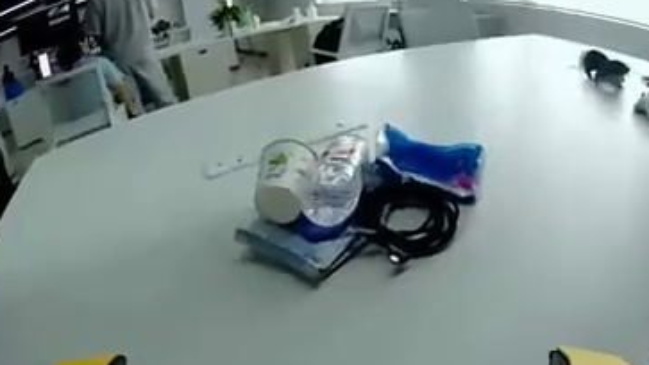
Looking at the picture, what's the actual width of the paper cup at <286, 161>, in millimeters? Just about 57 millimeters.
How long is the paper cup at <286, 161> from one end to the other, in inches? I'd put the paper cup at <286, 161> at 3.9 inches.
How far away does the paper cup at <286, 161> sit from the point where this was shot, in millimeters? 415 millimeters.
